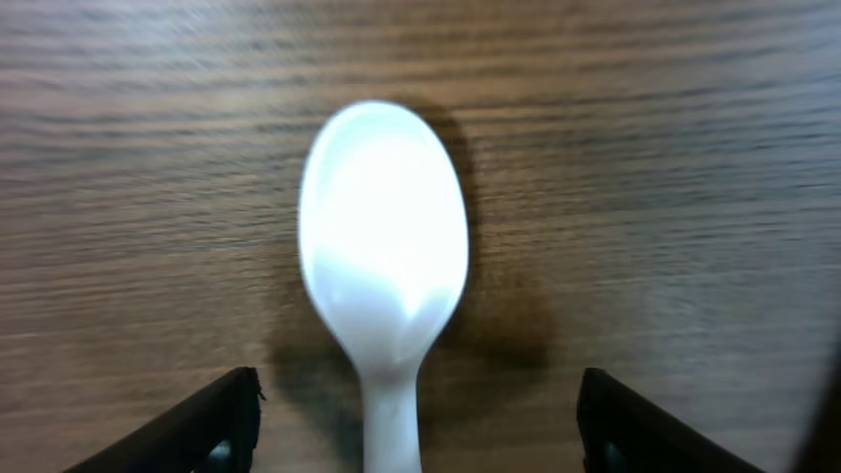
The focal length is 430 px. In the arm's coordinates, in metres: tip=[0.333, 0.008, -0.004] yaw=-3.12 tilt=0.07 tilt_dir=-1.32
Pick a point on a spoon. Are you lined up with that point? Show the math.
Spoon: pixel (383, 237)
Spot straight below the gripper: (416, 388)
Gap right in the picture ≈ -0.007 m
Gap up in the picture ≈ 0.036 m
Picture right, in the arm's axes = (cos(yaw), sin(yaw)) = (cos(-3.12), sin(-3.12)) = (-1.000, -0.022)
Picture up, in the arm's axes = (-sin(yaw), cos(yaw)) = (0.022, -1.000)
Move = gap right × picture right + gap up × picture up = -0.007 × (-1.000, -0.022) + 0.036 × (0.022, -1.000) = (0.008, -0.036) m
Target = tip + move = (0.333, 0.008) + (0.008, -0.036) = (0.341, -0.028) m
Distance to move = √(0.008² + (-0.036)²) = 0.037 m
Lined up (within 0.02 m)? 0.037 ≥ 0.02, so no
